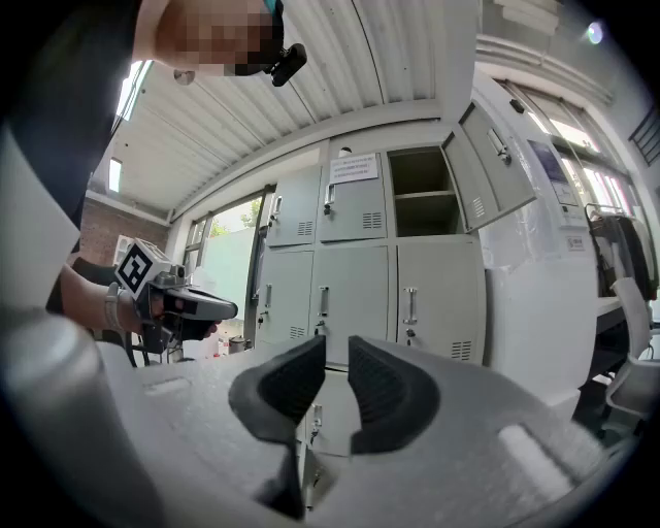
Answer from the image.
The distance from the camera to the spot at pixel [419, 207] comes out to 64 centimeters.
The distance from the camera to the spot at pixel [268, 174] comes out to 183 centimeters.
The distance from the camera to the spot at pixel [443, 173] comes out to 65 centimeters.
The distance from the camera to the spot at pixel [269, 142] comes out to 164 centimeters.
